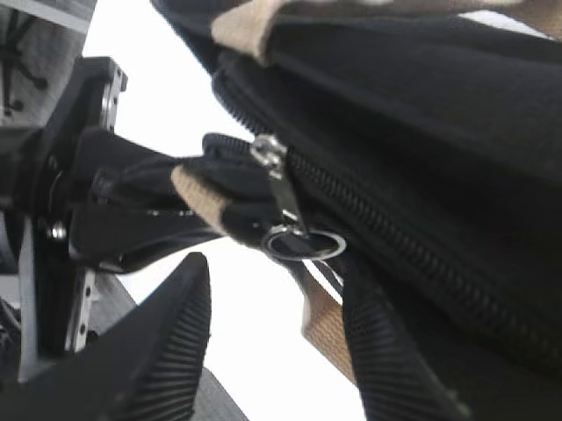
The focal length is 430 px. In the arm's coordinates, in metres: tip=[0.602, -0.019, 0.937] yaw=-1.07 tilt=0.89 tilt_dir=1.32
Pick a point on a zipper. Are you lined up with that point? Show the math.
Zipper: at (533, 344)
Spot straight below the gripper: (466, 267)
Gap right in the picture ≈ 0.065 m
Gap up in the picture ≈ -0.006 m
Picture right, in the arm's axes = (cos(yaw), sin(yaw)) = (cos(-1.07), sin(-1.07)) = (0.480, -0.877)
Picture up, in the arm's axes = (-sin(yaw), cos(yaw)) = (0.877, 0.480)
Move = gap right * picture right + gap up * picture up = 0.065 * (0.480, -0.877) + (-0.006) * (0.877, 0.480) = (0.026, -0.060) m
Target = tip + move = (0.602, -0.019) + (0.026, -0.060) = (0.628, -0.079) m
Distance to move = sqrt(0.026^2 + (-0.060)^2) = 0.065 m
Lined up (within 0.02 m)? 0.065 >= 0.02, so no
